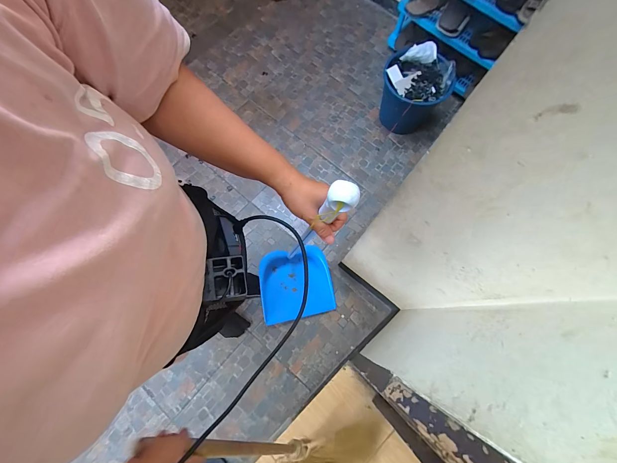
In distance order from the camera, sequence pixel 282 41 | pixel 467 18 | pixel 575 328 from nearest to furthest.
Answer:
pixel 575 328 → pixel 467 18 → pixel 282 41

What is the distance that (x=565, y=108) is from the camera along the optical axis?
0.752ft

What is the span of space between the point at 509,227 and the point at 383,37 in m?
1.614

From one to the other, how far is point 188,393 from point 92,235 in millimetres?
1073

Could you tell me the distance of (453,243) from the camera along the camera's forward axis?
0.483 metres

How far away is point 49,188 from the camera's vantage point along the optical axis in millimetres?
159

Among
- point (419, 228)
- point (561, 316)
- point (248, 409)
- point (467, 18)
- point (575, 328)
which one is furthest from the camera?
point (467, 18)

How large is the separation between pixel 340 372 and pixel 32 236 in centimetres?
103.7

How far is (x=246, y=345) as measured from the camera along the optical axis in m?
1.085

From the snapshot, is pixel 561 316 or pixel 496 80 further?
pixel 561 316

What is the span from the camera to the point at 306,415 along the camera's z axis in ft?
3.179

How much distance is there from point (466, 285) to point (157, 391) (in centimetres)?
109.2

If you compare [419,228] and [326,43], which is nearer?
[419,228]

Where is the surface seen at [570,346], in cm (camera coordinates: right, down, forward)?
(30.8, 13.5, 32.9)

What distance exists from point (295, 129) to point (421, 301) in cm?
98.0

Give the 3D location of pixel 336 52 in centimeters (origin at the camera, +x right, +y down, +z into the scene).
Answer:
(14.7, -95.7, 149.4)

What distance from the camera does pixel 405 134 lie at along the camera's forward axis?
1.352m

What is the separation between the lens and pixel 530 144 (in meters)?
0.272

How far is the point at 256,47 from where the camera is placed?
146.3 centimetres

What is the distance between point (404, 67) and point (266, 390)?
1.437 meters

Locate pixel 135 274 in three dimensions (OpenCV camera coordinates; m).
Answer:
(-0.132, 0.033, 0.214)

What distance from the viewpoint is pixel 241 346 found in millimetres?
1084

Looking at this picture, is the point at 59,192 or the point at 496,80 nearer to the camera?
the point at 59,192
